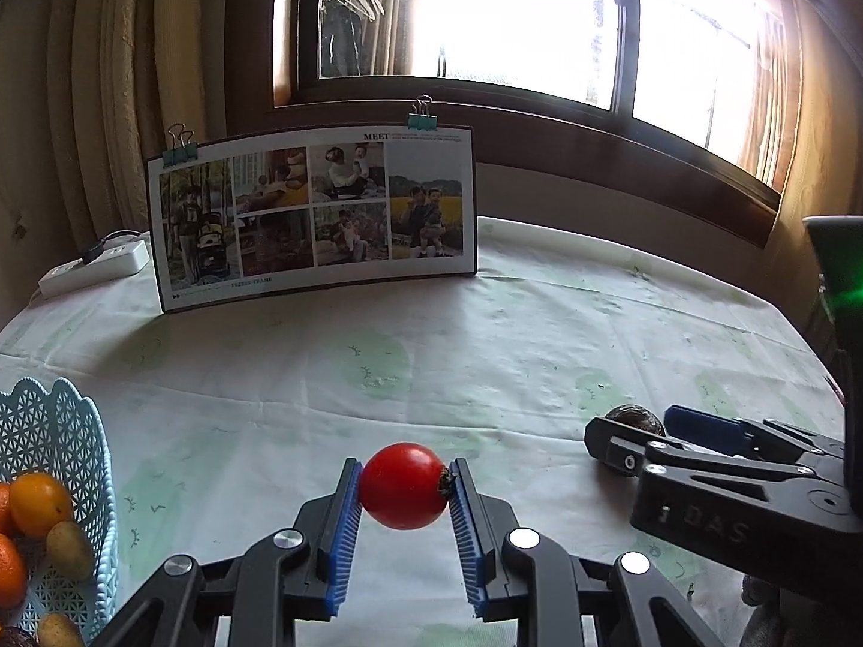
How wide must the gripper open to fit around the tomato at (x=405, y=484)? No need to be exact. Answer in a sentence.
That'd be about 27 mm.
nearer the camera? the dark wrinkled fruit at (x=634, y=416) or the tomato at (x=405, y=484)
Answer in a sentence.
The closer one is the tomato.
